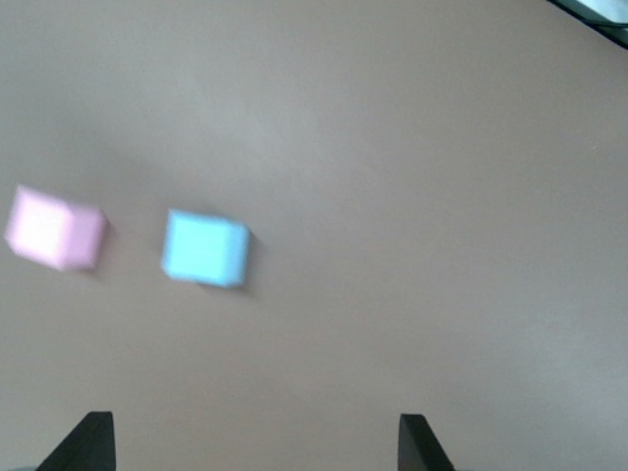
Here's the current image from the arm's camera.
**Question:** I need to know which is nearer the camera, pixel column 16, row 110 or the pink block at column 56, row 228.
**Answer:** The pink block at column 56, row 228

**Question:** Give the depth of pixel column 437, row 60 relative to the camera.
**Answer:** About 50.0cm

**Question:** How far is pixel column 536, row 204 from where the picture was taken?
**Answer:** About 48.4cm

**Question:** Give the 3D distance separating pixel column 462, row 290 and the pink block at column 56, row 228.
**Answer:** About 41.7cm

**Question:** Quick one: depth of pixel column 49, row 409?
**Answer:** About 53.9cm

